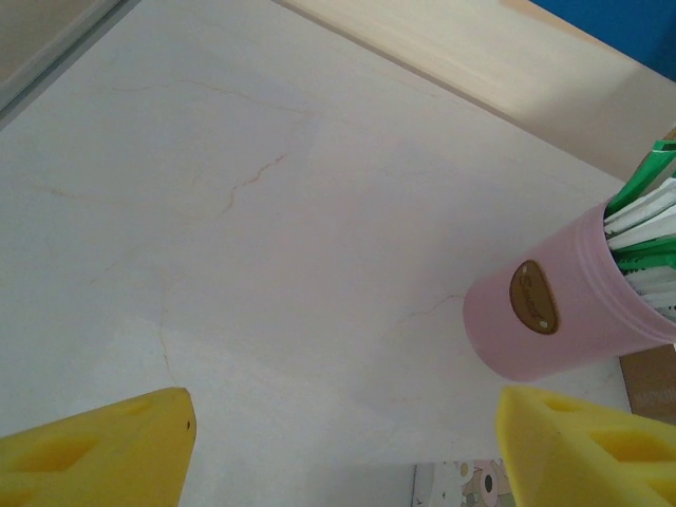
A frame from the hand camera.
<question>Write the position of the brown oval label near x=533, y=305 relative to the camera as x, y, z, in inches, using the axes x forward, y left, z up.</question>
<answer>(12.1, -5.7, -1.6)</answer>
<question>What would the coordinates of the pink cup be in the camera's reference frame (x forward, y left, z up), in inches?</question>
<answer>(11.4, -6.1, -1.6)</answer>
